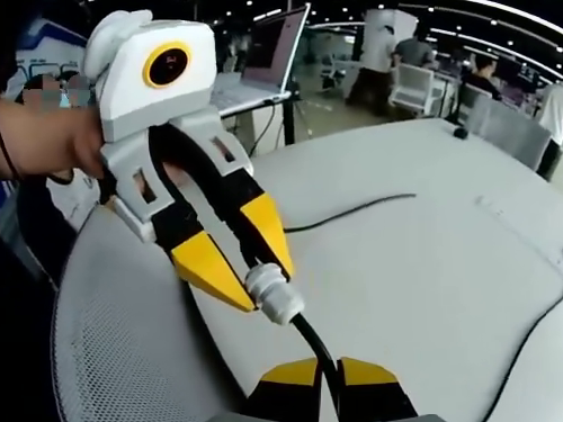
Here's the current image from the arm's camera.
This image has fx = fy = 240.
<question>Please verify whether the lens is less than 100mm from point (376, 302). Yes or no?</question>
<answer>no</answer>
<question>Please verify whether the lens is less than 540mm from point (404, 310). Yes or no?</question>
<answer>yes</answer>
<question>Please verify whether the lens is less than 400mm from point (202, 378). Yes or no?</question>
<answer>yes</answer>
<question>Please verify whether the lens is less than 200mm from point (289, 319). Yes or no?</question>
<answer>yes</answer>
